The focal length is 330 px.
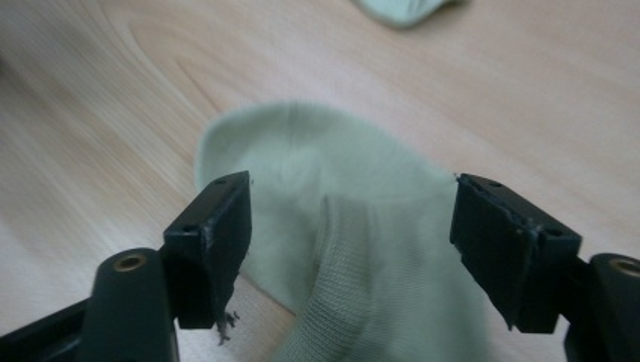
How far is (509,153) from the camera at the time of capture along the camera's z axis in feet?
0.563

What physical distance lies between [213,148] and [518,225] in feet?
0.468

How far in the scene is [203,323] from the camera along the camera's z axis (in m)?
0.070

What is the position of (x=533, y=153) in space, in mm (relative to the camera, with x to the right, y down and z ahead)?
(113, -15, 172)

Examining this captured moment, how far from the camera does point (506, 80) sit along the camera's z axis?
7.55 inches

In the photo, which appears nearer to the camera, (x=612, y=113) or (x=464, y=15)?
(x=612, y=113)

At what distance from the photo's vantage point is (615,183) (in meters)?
0.163

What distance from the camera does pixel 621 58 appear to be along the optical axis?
0.199 m

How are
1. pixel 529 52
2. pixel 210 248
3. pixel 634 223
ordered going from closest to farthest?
1. pixel 210 248
2. pixel 634 223
3. pixel 529 52

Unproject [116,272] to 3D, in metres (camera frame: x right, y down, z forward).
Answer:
(-0.039, 0.018, 0.062)

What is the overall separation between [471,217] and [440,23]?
0.548 feet

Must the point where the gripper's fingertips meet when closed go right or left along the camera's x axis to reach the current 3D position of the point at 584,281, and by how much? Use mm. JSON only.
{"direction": "right", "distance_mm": 43}

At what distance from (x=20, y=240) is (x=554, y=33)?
1.038ft

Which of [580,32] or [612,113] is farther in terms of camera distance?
[580,32]

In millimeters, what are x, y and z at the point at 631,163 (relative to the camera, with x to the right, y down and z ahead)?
(161, -9, 168)

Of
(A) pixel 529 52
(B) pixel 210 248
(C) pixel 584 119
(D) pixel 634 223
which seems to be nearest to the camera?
(B) pixel 210 248

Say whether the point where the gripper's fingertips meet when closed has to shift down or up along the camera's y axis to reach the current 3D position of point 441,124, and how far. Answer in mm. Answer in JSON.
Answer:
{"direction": "up", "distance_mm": 37}

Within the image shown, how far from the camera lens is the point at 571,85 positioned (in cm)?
19.0

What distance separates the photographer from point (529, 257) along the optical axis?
0.069m

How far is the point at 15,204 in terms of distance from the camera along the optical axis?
156 mm

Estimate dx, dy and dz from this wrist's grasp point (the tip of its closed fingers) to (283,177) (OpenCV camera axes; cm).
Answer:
(-2.8, -0.8, 5.8)

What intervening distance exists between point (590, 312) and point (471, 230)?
3.4cm

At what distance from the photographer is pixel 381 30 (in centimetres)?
20.8

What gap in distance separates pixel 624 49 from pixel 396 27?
0.462ft

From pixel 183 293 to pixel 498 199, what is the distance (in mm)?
77

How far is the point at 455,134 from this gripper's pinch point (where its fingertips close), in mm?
96

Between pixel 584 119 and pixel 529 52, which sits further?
pixel 529 52
